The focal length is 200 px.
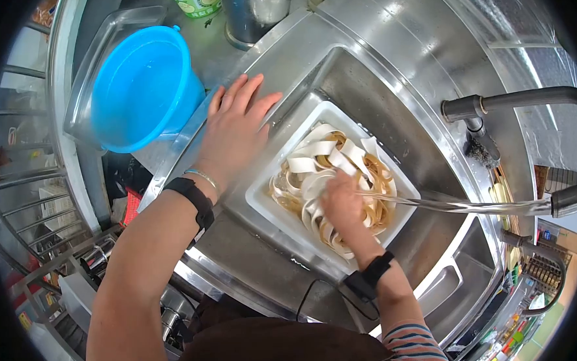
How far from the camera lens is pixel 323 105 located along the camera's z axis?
0.462 m

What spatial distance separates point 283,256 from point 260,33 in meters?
0.571

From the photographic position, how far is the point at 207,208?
232 millimetres

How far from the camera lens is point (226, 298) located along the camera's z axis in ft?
1.052

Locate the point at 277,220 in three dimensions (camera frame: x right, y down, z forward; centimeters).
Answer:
(-2.9, 10.0, 50.0)

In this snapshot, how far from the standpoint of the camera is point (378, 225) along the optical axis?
1.818 feet

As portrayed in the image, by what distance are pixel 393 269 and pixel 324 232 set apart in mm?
238

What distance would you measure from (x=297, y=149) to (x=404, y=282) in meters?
0.415

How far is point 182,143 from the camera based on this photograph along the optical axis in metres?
0.298

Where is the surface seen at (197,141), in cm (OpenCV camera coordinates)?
(-14.8, -6.3, 30.0)

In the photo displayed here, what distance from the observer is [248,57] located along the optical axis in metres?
0.284

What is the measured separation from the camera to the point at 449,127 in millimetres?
302

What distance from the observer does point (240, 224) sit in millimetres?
560

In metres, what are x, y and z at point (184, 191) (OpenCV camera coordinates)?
(-0.119, 0.012, 0.209)

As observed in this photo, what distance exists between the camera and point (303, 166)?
0.500 m
